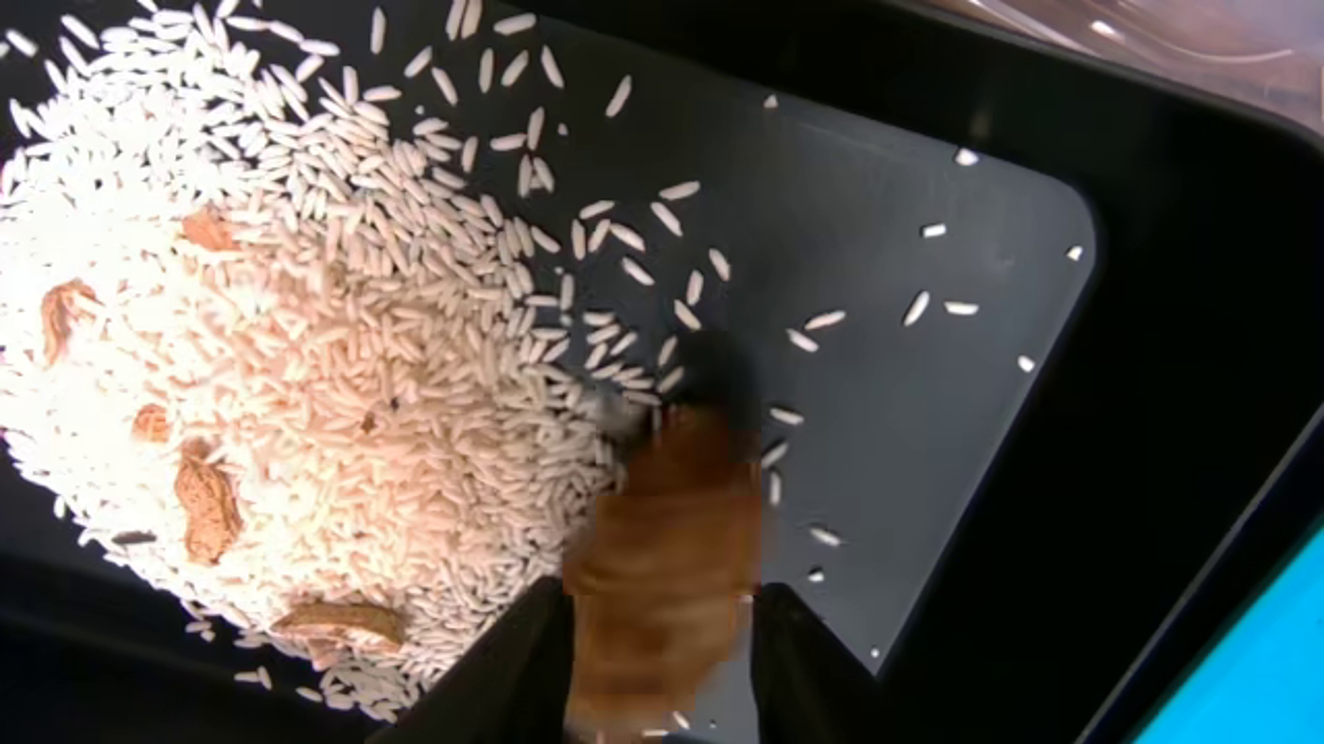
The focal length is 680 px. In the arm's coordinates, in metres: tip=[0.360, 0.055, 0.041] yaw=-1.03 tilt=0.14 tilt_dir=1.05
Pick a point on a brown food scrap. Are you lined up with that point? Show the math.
Brown food scrap: at (203, 494)
Going straight down, the gripper lands at: (669, 515)
Gap right in the image ≈ -0.100 m
Gap up in the image ≈ -0.009 m, ignoring height (the point only appears above the landing spot because of the viewpoint)
Image right, in the arm's axes = (cos(yaw), sin(yaw)) = (cos(-1.03), sin(-1.03)) = (0.515, -0.857)
Image up, in the arm's axes = (-sin(yaw), cos(yaw)) = (0.857, 0.515)
Move = gap right × image right + gap up × image up = -0.100 × (0.515, -0.857) + (-0.009) × (0.857, 0.515) = (-0.059, 0.081) m
New position = tip + move = (0.360, 0.055) + (-0.059, 0.081) = (0.301, 0.136) m
Length of the move = √((-0.059)² + 0.081²) = 0.100 m
Lined up (within 0.02 m)? 0.100 ≥ 0.02, so no
